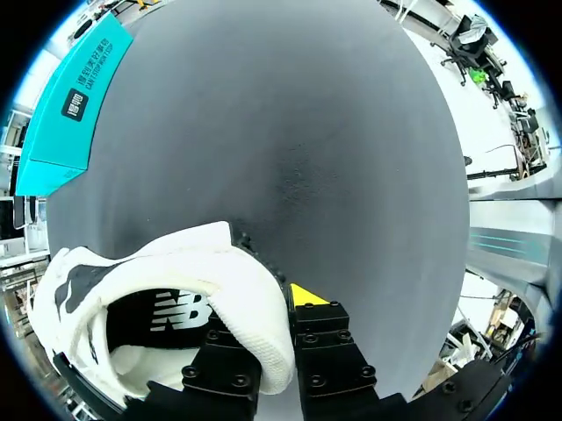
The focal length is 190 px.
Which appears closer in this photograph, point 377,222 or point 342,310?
point 342,310

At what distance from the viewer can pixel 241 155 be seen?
18.7cm

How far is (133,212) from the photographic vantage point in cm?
18.6

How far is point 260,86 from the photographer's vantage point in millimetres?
184

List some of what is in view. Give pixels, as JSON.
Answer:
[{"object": "white shoe", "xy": [157, 289]}]

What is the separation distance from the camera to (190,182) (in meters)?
0.186

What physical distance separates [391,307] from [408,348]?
132 millimetres

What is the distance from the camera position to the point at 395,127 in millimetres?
188

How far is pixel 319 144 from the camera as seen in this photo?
18.7cm

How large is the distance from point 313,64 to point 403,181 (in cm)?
19.4

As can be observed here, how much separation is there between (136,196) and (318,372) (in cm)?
25.3

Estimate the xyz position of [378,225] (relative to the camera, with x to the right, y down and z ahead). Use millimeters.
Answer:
(114, 12, 191)

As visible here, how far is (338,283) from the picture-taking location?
0.192 m

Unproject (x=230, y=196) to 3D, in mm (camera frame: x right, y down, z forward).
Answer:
(-51, -20, 188)

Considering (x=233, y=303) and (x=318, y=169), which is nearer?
(x=233, y=303)

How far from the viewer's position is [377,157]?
0.620 feet

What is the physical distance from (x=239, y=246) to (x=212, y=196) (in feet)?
0.302

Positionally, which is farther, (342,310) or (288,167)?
(288,167)
